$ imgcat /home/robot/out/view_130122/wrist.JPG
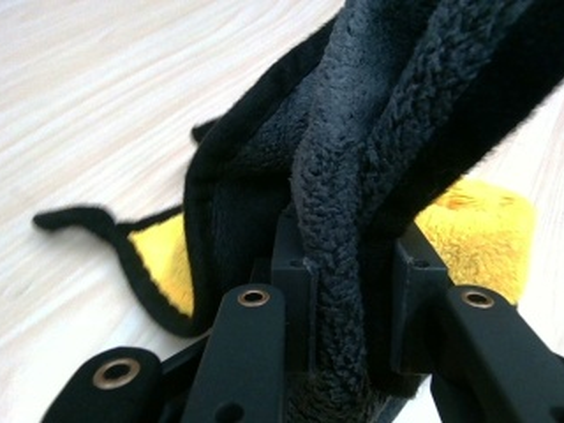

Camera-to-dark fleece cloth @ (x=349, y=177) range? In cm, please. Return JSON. {"value_cm": 7.8}
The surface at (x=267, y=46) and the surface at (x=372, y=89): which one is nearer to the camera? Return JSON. {"value": "surface at (x=372, y=89)"}
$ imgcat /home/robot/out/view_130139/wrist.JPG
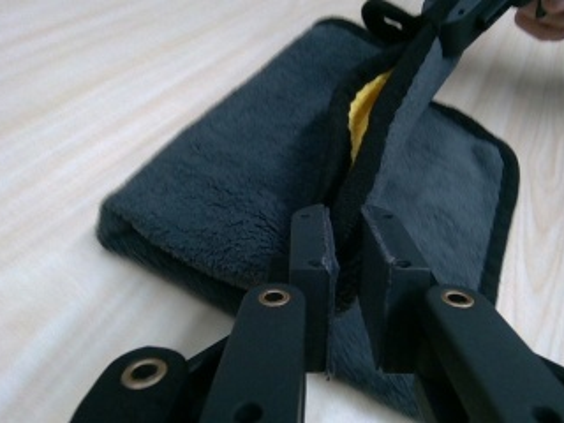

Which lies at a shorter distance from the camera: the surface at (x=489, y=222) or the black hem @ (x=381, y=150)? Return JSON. {"value": "black hem @ (x=381, y=150)"}
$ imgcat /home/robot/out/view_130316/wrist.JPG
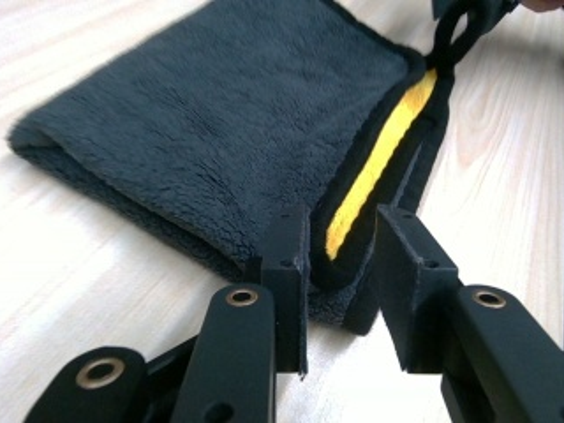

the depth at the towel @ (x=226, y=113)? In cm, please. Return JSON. {"value_cm": 19.3}
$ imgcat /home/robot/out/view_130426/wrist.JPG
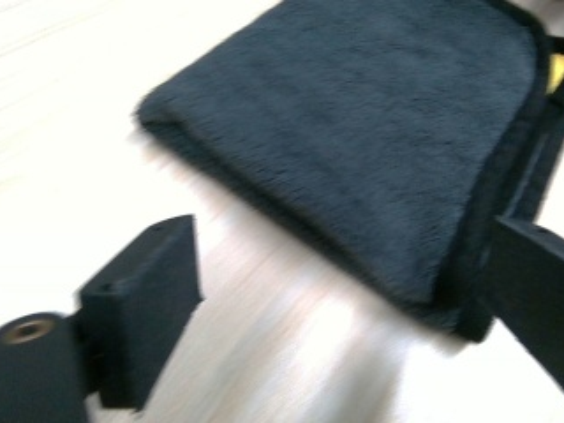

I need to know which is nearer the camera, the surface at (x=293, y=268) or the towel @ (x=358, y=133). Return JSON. {"value": "surface at (x=293, y=268)"}
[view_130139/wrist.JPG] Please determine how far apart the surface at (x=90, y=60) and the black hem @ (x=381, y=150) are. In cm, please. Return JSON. {"value_cm": 17.7}
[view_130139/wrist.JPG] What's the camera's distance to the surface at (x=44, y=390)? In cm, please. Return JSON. {"value_cm": 12.6}
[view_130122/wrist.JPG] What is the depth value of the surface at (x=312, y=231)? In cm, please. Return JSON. {"value_cm": 8.0}
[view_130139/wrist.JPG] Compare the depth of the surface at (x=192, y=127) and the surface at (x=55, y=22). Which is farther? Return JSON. {"value": "surface at (x=55, y=22)"}
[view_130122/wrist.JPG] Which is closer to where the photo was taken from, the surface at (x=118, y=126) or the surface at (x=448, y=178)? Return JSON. {"value": "surface at (x=448, y=178)"}
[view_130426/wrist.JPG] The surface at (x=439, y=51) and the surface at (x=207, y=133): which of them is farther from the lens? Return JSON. {"value": "surface at (x=439, y=51)"}
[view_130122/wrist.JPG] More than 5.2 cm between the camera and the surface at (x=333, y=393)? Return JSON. {"value": true}
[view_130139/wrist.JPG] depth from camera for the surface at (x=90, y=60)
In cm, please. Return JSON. {"value_cm": 22.2}
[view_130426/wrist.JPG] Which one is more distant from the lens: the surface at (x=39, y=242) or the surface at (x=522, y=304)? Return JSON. {"value": "surface at (x=39, y=242)"}
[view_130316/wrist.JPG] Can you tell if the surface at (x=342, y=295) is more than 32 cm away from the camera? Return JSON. {"value": false}
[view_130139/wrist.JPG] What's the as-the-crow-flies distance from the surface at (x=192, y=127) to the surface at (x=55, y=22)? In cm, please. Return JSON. {"value_cm": 12.0}
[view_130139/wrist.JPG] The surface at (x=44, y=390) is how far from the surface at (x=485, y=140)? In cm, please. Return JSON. {"value_cm": 25.7}
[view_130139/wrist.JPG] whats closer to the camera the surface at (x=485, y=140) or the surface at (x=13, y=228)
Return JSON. {"value": "surface at (x=13, y=228)"}
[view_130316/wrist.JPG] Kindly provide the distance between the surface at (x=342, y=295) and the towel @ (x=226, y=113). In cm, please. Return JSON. {"value_cm": 10.6}
